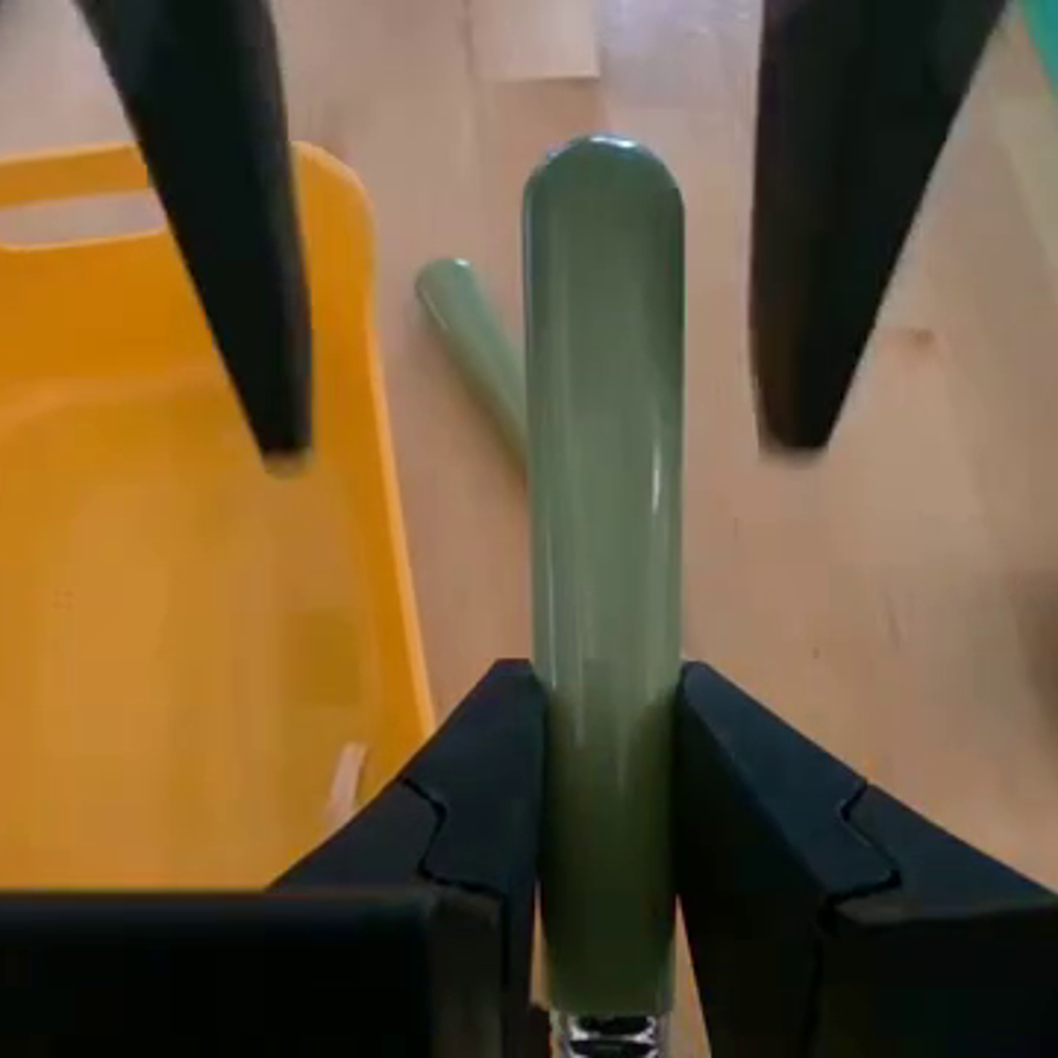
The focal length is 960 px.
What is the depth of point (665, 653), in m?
0.09
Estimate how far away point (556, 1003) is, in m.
0.09
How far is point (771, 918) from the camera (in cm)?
6.7
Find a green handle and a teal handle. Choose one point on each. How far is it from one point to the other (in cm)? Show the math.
Green handle: at (451, 295), depth ≈ 29.9 cm
Teal handle: at (601, 192), depth ≈ 8.8 cm
Gap across the image ≈ 5.2 cm
Depth gap = 29.9 − 8.8 = 21.1 cm
Total distance = √(gap across the image² + depth gap²) = √(5.2² + 21.1²) = 21.7 cm
